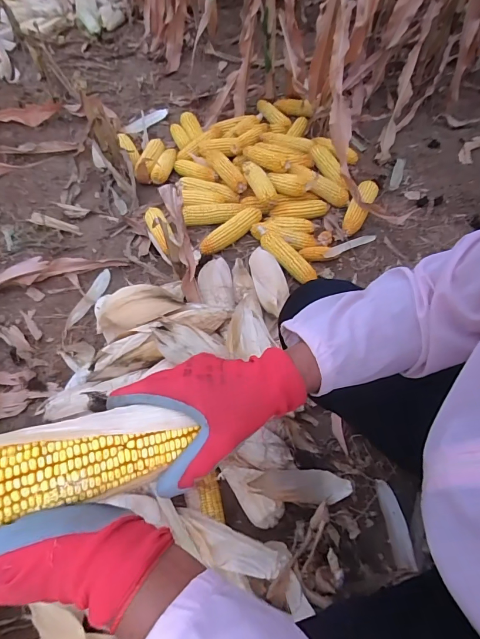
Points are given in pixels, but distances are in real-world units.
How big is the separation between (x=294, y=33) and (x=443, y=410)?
141.5cm

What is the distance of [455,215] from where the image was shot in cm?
111.8

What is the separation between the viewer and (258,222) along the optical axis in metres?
1.056

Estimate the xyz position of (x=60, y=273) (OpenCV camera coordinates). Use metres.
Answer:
(-0.468, -0.122, 0.974)

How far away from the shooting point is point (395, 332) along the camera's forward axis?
0.357 m

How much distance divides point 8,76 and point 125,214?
1.485 meters

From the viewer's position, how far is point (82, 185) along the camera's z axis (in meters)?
1.208

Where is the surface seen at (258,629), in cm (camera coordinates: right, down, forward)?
(1.2, 19.1, 23.6)

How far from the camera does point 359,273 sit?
97.2 cm

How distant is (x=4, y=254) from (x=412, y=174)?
131.2 centimetres

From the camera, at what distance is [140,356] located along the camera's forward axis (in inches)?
27.49

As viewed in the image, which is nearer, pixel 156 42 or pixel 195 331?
pixel 195 331

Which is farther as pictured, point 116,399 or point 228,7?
point 228,7

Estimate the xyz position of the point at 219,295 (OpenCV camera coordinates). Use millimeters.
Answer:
(-45, -56, 827)

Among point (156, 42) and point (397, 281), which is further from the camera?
point (156, 42)

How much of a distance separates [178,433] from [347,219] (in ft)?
2.923

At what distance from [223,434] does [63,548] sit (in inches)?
4.87

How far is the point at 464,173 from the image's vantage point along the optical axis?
1245 mm

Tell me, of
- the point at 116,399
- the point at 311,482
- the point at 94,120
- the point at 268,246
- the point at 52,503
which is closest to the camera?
the point at 52,503

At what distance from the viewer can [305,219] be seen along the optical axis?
1047 millimetres

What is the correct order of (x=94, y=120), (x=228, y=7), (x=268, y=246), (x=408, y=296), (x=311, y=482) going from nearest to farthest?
(x=408, y=296) < (x=311, y=482) < (x=268, y=246) < (x=94, y=120) < (x=228, y=7)

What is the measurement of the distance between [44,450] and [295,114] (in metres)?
1.527

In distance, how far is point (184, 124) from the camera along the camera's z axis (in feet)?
4.487
